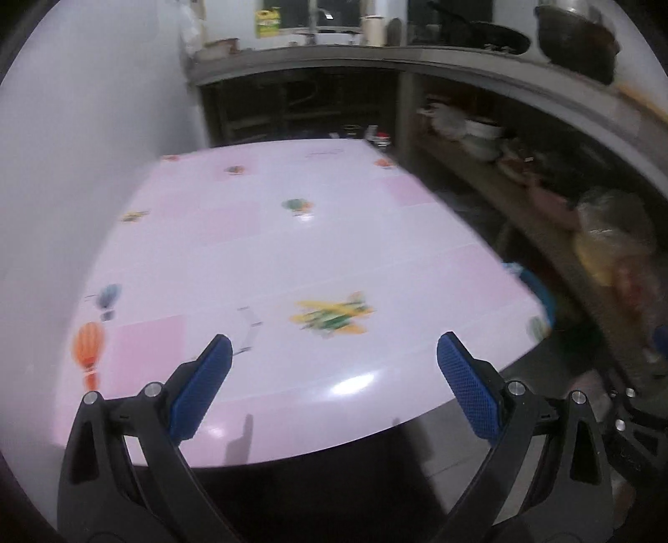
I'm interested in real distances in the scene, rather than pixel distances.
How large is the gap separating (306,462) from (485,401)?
135 mm

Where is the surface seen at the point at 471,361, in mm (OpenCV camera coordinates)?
(50, 35, 81)

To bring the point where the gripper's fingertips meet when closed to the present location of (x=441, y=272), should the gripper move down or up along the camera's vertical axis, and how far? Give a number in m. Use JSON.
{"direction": "up", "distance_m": 0.028}

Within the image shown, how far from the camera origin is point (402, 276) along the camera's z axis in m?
0.259

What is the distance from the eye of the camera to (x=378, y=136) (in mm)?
1068

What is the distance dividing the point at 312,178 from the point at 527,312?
1.244 feet

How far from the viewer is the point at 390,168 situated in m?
0.455

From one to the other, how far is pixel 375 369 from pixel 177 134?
3.515ft

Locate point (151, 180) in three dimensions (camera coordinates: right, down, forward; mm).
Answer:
(-440, -204, 472)

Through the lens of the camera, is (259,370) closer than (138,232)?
Yes

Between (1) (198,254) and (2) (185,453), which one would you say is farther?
(1) (198,254)

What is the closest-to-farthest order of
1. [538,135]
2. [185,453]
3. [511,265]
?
[185,453], [511,265], [538,135]

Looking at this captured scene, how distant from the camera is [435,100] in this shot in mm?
919

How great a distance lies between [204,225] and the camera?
0.333 meters

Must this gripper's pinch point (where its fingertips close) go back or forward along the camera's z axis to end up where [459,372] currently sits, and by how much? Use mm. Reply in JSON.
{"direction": "back", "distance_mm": 46}

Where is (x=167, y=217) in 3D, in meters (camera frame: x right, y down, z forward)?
(-0.278, -0.080, 0.352)

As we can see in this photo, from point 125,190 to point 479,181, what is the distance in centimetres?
103.5

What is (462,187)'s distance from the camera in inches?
49.19

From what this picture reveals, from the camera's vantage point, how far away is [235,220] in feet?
1.112

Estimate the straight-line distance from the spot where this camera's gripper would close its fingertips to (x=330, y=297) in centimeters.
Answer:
11.2

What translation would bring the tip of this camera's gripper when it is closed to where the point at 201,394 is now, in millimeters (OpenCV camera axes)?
(-47, 11, -56)

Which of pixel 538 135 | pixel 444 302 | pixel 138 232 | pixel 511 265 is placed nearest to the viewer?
pixel 444 302

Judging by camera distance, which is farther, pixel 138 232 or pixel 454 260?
pixel 138 232

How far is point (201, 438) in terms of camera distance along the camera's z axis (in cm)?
14.1

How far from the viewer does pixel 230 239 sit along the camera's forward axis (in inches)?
12.14

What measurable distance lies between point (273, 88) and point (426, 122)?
884 mm

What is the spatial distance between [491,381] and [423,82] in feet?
3.927
